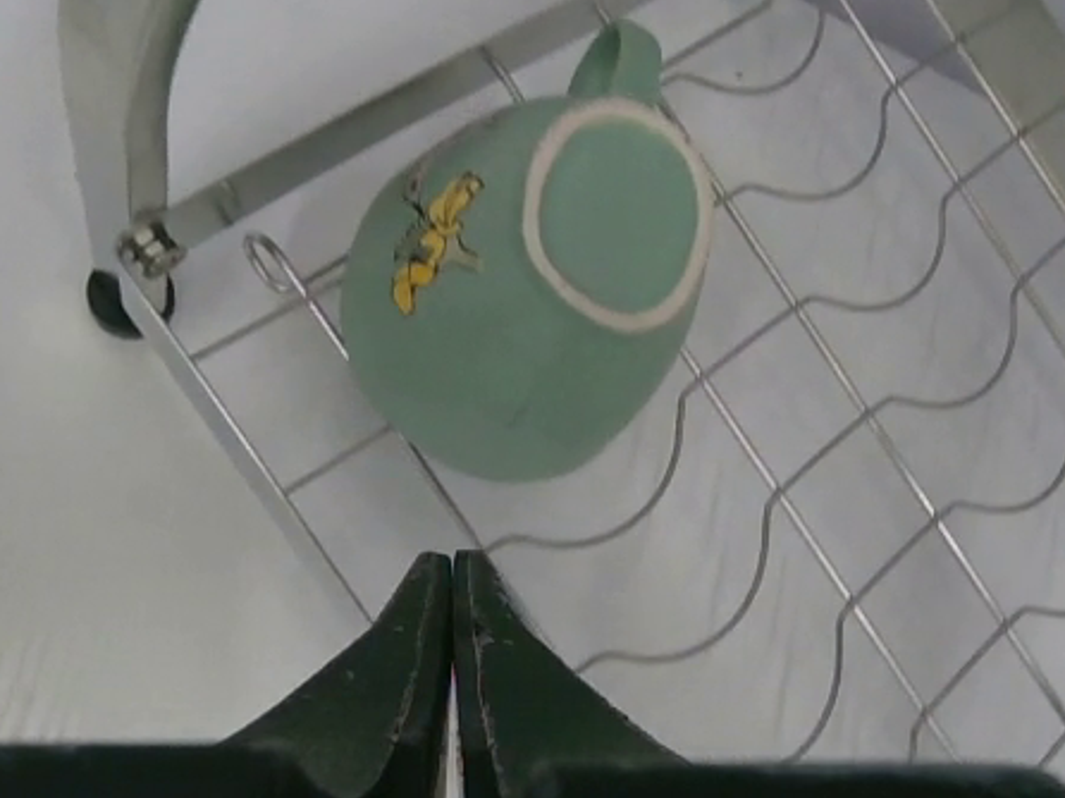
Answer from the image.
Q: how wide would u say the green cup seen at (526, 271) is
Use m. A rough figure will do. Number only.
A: 0.09
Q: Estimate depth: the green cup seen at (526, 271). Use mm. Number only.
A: 180
